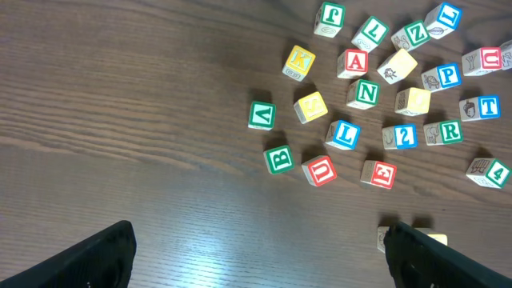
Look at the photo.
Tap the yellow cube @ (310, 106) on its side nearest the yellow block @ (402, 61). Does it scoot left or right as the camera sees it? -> left
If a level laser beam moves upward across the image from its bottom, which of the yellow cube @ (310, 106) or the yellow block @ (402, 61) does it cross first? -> the yellow cube
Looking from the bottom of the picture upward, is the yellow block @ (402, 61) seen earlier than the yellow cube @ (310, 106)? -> no
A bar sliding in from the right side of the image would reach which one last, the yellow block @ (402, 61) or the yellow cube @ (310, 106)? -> the yellow cube
